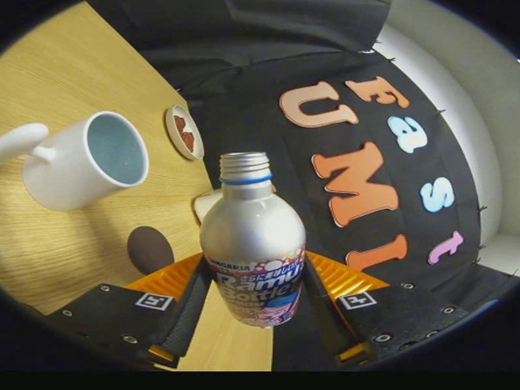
After a horizontal flip (left swapped with right), which half of the image would the dark oval disc at (149, 249) be in, left or right? right
Scanning this photo from top to bottom, which of the bottle at (253, 237) or the cup at (85, 159) do you reach last? the bottle
Which edge of the photo, left or right, is the dark oval disc at (149, 249) nearer to? left
In a left-right flipped copy of this picture, which side would the bottle at (253, 237) be on relative to the cup at (85, 159), right or left? left
If the lens is focused on the cup at (85, 159), should I tell the photographer to turn the focus farther or nearer to sharpen the dark oval disc at (149, 249)? farther
Going straight to the cup at (85, 159) from the bottle at (253, 237), does the wrist move toward the image's left or right side? left
